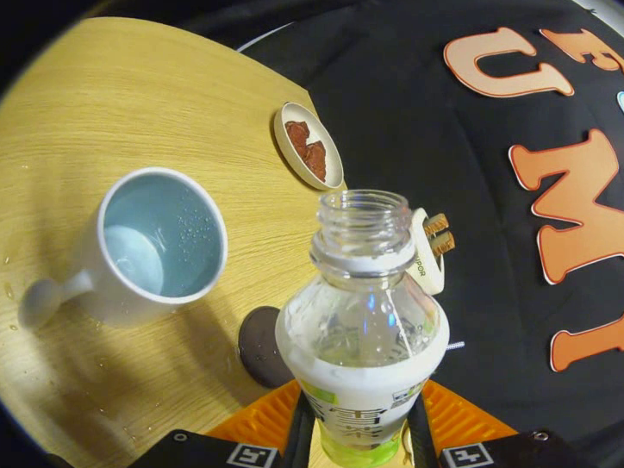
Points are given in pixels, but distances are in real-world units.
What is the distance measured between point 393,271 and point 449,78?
734 mm

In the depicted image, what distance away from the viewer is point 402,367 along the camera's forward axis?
0.073m

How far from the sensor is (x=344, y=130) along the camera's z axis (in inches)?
27.35

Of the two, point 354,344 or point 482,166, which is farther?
point 482,166

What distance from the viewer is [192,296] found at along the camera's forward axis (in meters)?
0.154

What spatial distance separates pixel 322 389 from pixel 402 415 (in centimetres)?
4.8

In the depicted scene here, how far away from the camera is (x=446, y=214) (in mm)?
591

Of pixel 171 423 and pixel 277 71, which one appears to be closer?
pixel 171 423

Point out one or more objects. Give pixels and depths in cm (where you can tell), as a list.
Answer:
- cup (153, 239)
- table (89, 88)
- bottle (362, 320): 8.0 cm
- coaster (258, 346): 28.6 cm

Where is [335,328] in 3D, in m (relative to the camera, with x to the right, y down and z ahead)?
(0.007, 0.033, 0.081)

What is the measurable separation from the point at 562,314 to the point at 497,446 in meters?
0.694

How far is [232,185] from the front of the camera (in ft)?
1.220

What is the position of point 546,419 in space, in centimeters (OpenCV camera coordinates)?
(70.1, 65.4, 44.8)

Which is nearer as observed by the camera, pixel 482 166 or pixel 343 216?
pixel 343 216

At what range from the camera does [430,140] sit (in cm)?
59.5

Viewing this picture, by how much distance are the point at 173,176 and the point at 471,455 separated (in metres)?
0.186

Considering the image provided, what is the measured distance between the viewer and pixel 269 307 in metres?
0.328

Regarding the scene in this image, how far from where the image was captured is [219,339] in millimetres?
256
